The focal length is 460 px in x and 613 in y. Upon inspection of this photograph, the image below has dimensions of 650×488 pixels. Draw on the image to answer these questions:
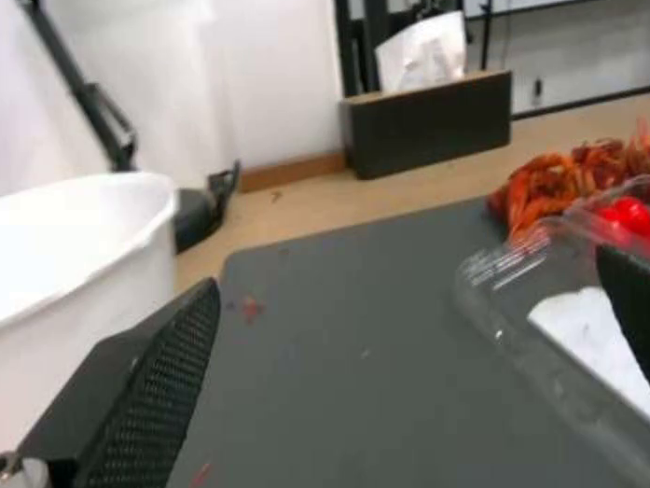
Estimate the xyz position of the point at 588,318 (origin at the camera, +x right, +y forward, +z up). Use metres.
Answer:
(0.163, 0.267, -0.035)

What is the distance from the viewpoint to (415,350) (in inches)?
11.48

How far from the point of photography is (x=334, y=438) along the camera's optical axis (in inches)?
9.77

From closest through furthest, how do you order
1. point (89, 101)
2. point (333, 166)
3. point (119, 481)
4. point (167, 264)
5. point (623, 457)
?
point (119, 481) → point (623, 457) → point (167, 264) → point (89, 101) → point (333, 166)

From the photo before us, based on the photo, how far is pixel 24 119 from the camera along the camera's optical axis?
0.645 meters

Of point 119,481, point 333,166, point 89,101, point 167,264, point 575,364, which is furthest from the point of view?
point 333,166

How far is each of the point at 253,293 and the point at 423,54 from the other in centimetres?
37.0

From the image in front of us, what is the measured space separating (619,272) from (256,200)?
53.3cm

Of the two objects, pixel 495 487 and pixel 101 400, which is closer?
pixel 101 400

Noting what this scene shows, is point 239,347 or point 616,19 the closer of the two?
point 239,347

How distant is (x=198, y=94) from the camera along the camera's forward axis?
655mm

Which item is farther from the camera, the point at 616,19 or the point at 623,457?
the point at 616,19

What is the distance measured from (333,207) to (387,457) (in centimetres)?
32.8

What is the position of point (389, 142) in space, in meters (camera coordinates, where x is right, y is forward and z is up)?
(0.083, 0.577, 0.098)

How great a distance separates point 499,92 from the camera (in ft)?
1.914

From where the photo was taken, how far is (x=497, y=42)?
101.67 inches

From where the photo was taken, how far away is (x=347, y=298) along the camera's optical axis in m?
0.360

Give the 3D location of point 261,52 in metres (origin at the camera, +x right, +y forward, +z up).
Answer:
(-0.083, 0.610, 0.191)

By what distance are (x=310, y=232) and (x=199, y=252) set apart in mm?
122

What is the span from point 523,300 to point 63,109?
62.3 cm

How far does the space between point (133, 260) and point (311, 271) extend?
0.174 meters

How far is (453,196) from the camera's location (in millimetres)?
497

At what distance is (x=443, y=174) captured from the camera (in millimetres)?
559
